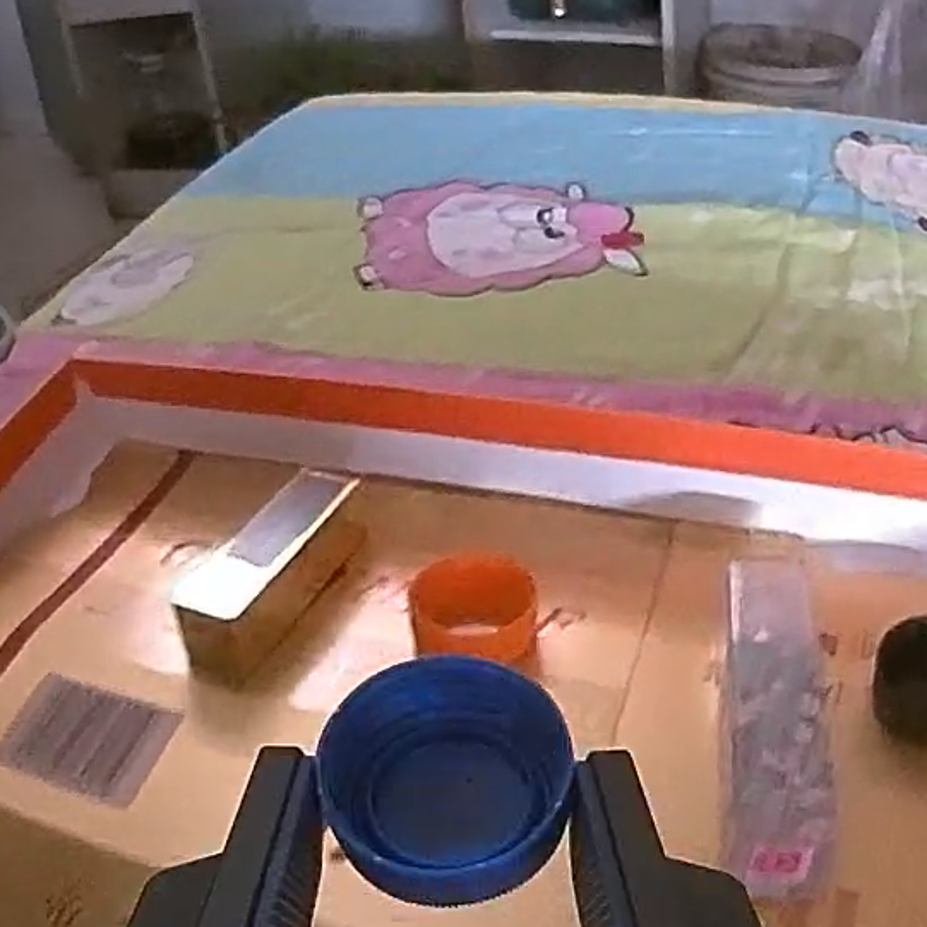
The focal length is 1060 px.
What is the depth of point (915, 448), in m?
0.290
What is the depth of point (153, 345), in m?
0.378
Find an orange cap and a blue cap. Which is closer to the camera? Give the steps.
Orange cap: at (468, 604), depth ~ 24.9 cm
Blue cap: at (449, 758), depth ~ 12.8 cm
Compare the depths: 12.8 < 24.9
Closer: blue cap
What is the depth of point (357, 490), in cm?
27.4
